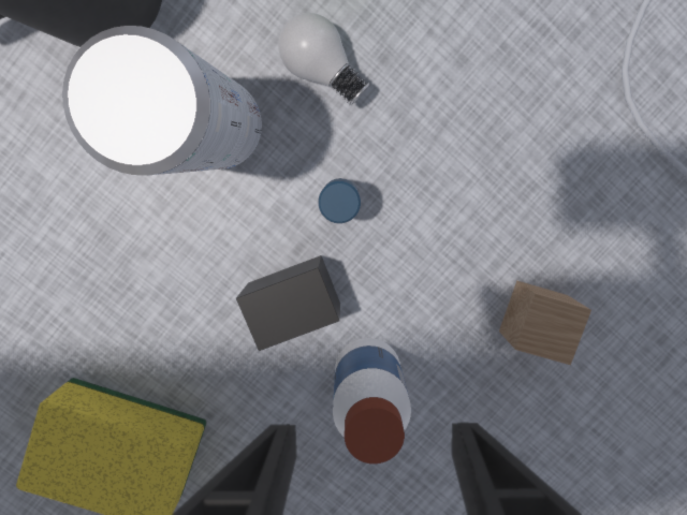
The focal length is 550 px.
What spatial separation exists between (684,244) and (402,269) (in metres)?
0.18

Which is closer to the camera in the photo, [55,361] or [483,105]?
[483,105]

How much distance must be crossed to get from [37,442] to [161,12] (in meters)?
0.26

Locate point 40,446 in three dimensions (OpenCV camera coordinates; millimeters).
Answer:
(-176, 110, 329)

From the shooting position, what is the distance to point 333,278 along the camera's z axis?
35.0 cm

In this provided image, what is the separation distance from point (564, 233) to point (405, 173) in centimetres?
10.8

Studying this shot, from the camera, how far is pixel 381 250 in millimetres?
346

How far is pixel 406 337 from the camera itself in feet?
1.17

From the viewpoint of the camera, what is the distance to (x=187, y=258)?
348 mm

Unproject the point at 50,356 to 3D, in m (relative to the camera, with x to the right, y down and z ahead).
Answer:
(-0.185, 0.063, 0.360)

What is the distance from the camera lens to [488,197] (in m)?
0.34

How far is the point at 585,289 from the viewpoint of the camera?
350mm

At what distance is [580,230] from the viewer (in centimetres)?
34.3

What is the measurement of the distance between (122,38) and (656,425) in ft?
1.27

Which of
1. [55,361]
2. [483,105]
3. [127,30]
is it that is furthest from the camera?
[55,361]

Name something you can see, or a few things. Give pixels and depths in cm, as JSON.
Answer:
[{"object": "can", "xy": [156, 105], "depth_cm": 20.2}, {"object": "block", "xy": [289, 303], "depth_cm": 31.1}, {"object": "cube", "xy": [544, 322], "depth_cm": 31.7}, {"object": "bulb", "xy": [319, 55], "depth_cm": 29.5}, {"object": "bottle", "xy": [370, 400], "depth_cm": 27.9}, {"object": "sponge", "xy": [110, 451], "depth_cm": 33.0}]

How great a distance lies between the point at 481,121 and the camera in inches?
13.07
